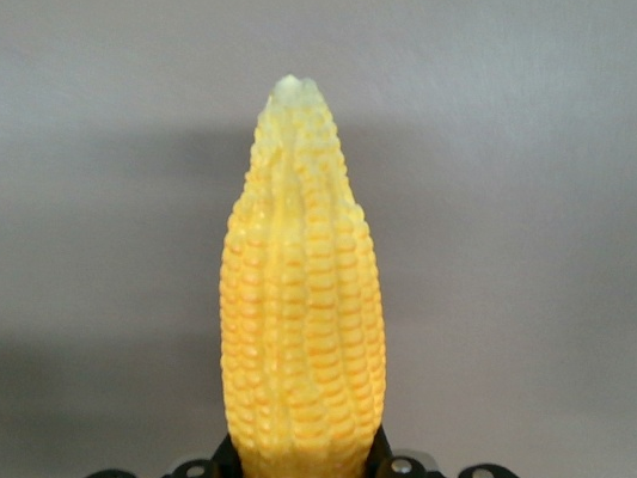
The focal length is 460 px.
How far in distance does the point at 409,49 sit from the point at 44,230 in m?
0.26

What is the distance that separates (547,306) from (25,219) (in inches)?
13.65

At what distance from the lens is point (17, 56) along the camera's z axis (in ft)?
0.95

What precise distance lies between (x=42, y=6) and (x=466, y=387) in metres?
0.35

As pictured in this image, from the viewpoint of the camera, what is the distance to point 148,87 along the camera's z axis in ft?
0.93

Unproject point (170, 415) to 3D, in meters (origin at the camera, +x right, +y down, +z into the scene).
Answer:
(-0.110, 0.132, 0.344)

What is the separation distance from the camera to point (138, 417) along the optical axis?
13.74 inches

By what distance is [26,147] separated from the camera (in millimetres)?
305

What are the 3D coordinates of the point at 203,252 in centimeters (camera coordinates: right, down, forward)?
(-7.5, 0.9, 30.6)

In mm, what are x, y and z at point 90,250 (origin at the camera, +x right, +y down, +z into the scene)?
(-153, 8, 317)

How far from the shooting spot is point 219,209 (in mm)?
297

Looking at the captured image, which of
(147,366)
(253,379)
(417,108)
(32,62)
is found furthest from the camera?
(147,366)

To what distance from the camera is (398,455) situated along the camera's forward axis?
117 mm

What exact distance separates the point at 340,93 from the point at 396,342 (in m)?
0.16

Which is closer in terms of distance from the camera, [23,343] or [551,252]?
[551,252]

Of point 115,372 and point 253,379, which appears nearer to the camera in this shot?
point 253,379

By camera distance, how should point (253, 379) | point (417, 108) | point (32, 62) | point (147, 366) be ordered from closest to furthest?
point (253, 379) < point (417, 108) < point (32, 62) < point (147, 366)

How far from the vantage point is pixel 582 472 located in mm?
307

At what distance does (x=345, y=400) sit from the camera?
11.7 cm

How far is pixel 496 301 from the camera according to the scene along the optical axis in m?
0.28

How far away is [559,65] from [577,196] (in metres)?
0.07

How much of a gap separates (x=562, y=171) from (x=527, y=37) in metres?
0.08

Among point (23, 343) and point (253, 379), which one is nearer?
point (253, 379)
